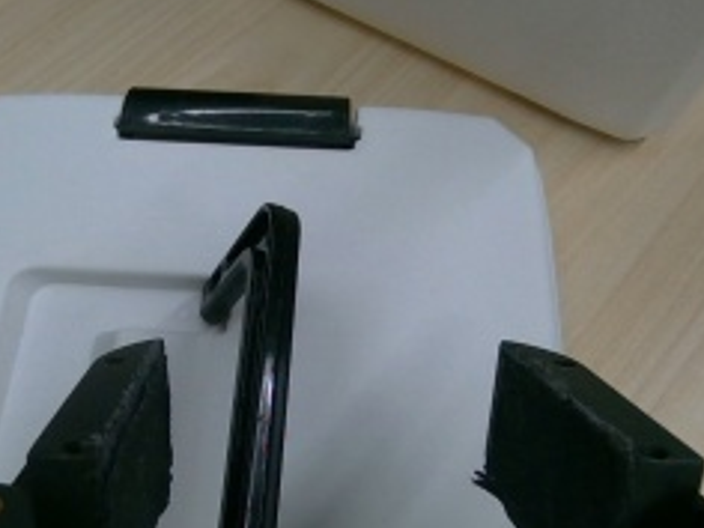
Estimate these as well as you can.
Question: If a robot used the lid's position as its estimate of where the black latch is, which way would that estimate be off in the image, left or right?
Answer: Left.

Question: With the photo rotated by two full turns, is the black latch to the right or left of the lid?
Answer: Right.

